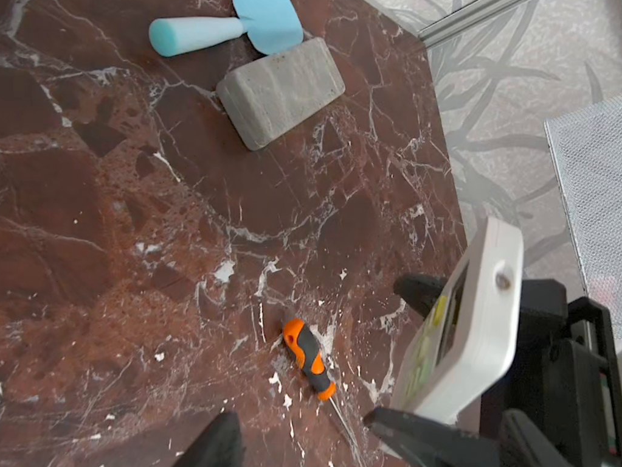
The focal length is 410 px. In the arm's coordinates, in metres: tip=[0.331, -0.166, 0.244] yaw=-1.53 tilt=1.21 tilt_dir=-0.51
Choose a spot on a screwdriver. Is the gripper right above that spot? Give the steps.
Screwdriver: pixel (298, 336)
Spot straight below the gripper: (7, 428)
Offset right in the picture: about 0.185 m
Offset up in the picture: about 0.065 m
Picture right, in the arm's axes = (cos(yaw), sin(yaw)) = (cos(-1.53), sin(-1.53)) = (0.041, -0.999)
Picture up, in the arm's axes = (-sin(yaw), cos(yaw)) = (0.999, 0.041)
Move = offset right * picture right + offset up * picture up = 0.185 * (0.041, -0.999) + 0.065 * (0.999, 0.041) = (0.073, -0.182) m
Goal = tip + move = (0.331, -0.166) + (0.073, -0.182) = (0.404, -0.348) m
Distance to move = sqrt(0.073^2 + (-0.182)^2) = 0.196 m
Lined up (within 0.02 m)? 0.196 >= 0.02, so no
